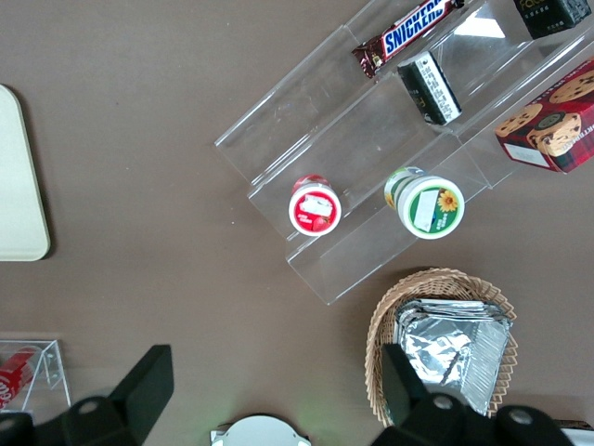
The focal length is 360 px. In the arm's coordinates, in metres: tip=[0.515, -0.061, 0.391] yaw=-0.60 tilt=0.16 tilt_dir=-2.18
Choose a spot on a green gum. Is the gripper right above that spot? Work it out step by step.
Green gum: at (427, 203)
Spot straight below the gripper: (293, 212)
Offset right in the image ≈ 0.118 m
Offset up in the image ≈ 0.022 m
Image right, in the arm's axes = (cos(yaw), sin(yaw)) = (cos(-0.60), sin(-0.60)) = (0.825, -0.565)
Image up, in the arm's axes = (-sin(yaw), cos(yaw)) = (0.565, 0.825)
Move = offset right * image right + offset up * image up = 0.118 * (0.825, -0.565) + 0.022 * (0.565, 0.825) = (0.110, -0.049) m
Target = tip + move = (0.515, -0.061) + (0.110, -0.049) = (0.625, -0.110) m
Distance to move = sqrt(0.110^2 + (-0.049)^2) = 0.120 m
Lined up (within 0.02 m)? 0.120 >= 0.02, so no
